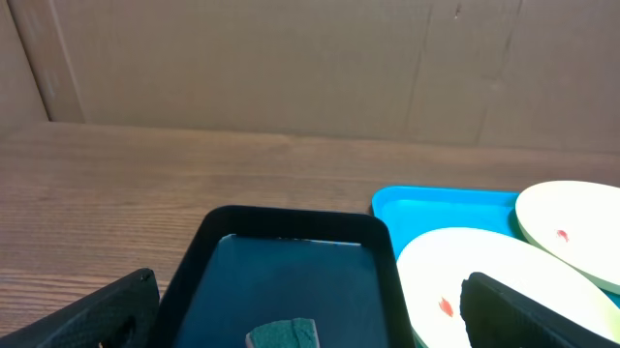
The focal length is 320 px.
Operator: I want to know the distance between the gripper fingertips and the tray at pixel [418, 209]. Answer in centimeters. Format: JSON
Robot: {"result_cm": 35.0}
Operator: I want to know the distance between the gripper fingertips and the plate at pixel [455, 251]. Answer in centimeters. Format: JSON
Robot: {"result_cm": 28.2}
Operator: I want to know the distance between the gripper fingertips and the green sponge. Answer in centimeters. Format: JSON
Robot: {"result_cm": 15.2}
